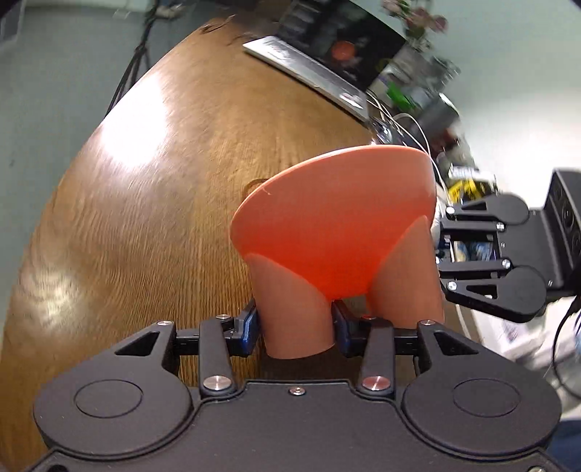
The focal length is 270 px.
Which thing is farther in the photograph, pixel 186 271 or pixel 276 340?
pixel 186 271

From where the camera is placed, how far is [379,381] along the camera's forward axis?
6.3cm

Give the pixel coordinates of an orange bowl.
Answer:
(338, 222)

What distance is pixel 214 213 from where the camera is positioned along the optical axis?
0.747 feet

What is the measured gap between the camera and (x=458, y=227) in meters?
0.184

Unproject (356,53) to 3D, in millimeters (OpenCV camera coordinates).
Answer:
(164, -527, 621)

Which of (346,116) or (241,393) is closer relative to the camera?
(241,393)

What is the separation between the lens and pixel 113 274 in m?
0.154

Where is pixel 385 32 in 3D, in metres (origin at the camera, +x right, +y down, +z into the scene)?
(0.240, -0.574, 0.561)

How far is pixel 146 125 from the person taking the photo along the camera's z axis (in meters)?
0.265

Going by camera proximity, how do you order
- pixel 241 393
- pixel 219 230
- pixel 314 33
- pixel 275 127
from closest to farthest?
pixel 241 393, pixel 219 230, pixel 275 127, pixel 314 33

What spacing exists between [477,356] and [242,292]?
0.160 m

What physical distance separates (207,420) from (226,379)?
0.054ft

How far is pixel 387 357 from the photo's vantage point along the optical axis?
0.241ft

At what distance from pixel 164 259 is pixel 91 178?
0.115m

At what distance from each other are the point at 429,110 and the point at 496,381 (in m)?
0.720

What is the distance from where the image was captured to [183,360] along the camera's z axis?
0.135 m

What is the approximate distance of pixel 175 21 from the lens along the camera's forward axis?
7.014 feet

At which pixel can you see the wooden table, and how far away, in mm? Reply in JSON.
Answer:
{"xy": [153, 174], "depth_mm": 225}
